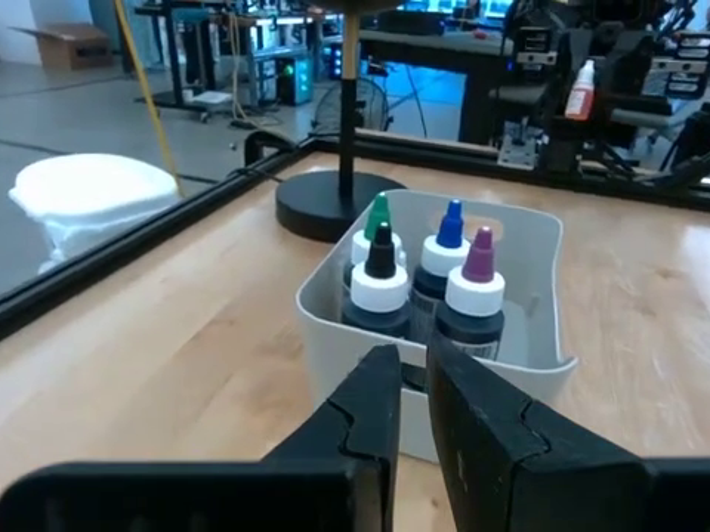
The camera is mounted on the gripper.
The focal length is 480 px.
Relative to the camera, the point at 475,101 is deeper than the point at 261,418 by 794 millimeters.
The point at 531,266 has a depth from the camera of 359 millimeters.
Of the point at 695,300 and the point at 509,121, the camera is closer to the point at 695,300.
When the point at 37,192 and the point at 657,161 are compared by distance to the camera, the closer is the point at 657,161.
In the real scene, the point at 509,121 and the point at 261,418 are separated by 903 millimeters, point to point.
